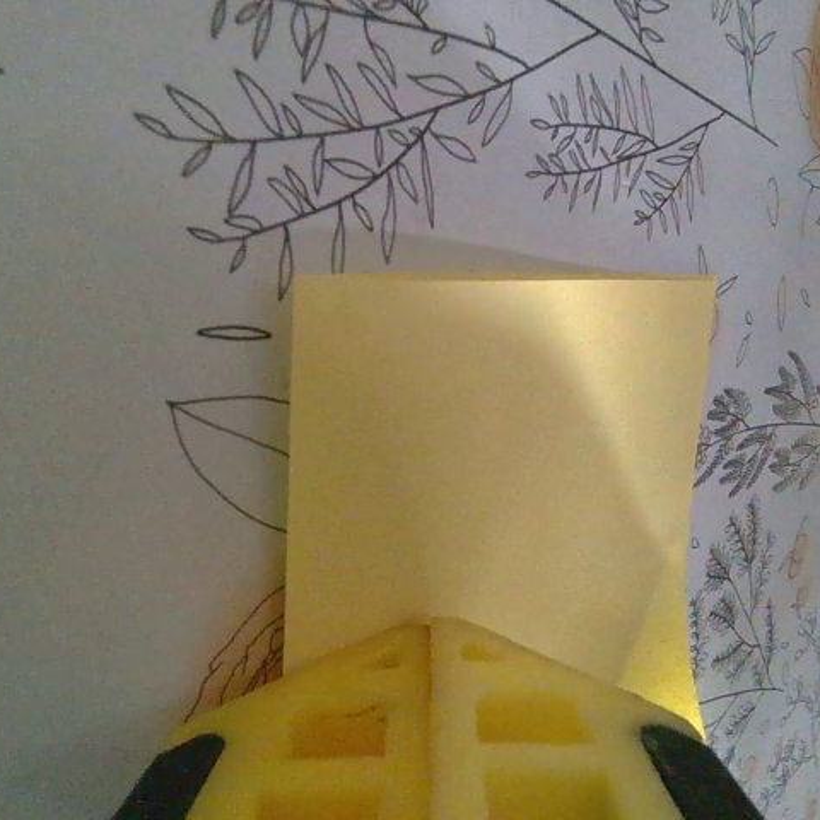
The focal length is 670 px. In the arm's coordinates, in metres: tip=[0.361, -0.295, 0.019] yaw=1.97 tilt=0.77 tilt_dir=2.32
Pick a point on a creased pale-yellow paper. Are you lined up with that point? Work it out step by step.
Creased pale-yellow paper: pixel (494, 431)
Where the gripper would land, going straight down: (422, 648)
Offset right in the image ≈ 0.011 m
Offset up in the image ≈ 0.031 m
Image right, in the arm's axes = (cos(yaw), sin(yaw)) = (cos(1.97), sin(1.97)) = (-0.389, 0.921)
Image up, in the arm's axes = (-sin(yaw), cos(yaw)) = (-0.921, -0.389)
Move = offset right × image right + offset up × image up = 0.011 × (-0.389, 0.921) + 0.031 × (-0.921, -0.389) = (-0.033, -0.002) m
New position = tip + move = (0.361, -0.295) + (-0.033, -0.002) = (0.328, -0.297) m
Length of the move = √((-0.033)² + (-0.002)²) = 0.033 m
Lined up (within 0.02 m)? 0.033 ≥ 0.02, so no
